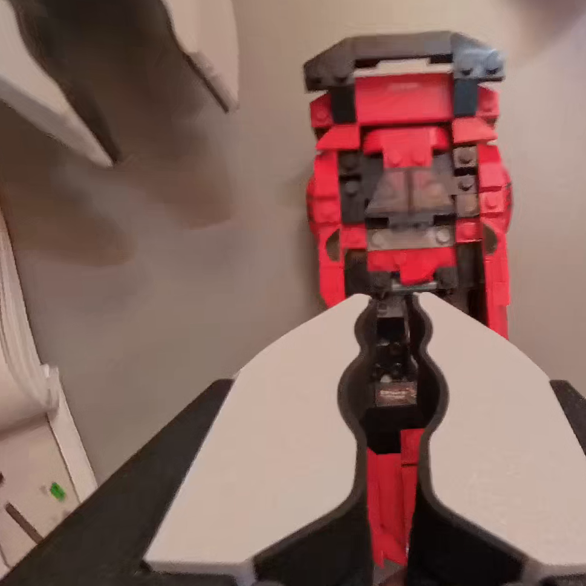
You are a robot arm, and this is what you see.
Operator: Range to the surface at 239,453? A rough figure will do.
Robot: Approximately 8 centimeters.
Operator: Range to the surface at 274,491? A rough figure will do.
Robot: Approximately 7 centimeters.
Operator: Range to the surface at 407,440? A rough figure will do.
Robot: Approximately 16 centimeters.
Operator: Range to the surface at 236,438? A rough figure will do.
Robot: Approximately 8 centimeters.
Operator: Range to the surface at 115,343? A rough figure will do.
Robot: Approximately 21 centimeters.
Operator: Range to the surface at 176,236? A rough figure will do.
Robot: Approximately 21 centimeters.
